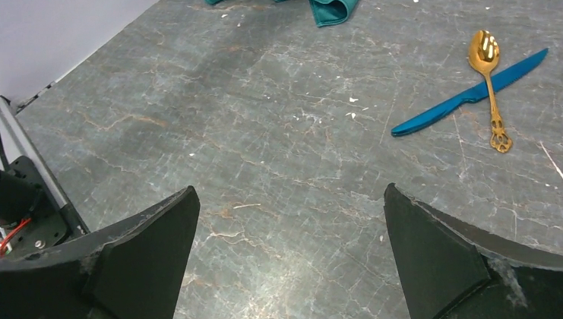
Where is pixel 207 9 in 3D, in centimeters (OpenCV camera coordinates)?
(-13.9, -28.1, 61.6)

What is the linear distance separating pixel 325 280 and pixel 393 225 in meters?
0.211

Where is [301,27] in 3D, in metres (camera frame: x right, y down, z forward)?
(0.032, -0.210, 0.520)

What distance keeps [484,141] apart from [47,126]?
660 millimetres

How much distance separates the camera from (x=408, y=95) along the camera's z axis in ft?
1.326

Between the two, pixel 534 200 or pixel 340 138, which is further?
pixel 340 138

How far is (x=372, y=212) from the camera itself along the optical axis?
1.133ft

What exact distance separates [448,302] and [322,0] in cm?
53.2

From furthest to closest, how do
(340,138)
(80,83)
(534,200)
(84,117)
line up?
(80,83), (84,117), (340,138), (534,200)

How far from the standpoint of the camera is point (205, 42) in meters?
0.569

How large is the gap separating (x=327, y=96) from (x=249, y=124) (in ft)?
0.370

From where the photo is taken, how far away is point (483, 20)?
429 mm

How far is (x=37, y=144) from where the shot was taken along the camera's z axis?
0.553m

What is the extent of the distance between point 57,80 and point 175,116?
35.8cm

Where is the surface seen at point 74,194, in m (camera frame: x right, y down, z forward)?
(-0.293, 0.050, 0.475)

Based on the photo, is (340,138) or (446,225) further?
(340,138)

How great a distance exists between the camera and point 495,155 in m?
0.338

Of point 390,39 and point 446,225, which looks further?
point 390,39

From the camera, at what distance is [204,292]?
0.353 meters

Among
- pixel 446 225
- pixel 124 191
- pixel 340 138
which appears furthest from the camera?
pixel 124 191

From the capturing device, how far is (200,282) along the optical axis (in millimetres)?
360

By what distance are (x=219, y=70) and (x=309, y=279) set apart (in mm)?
348

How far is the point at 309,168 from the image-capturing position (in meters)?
0.391
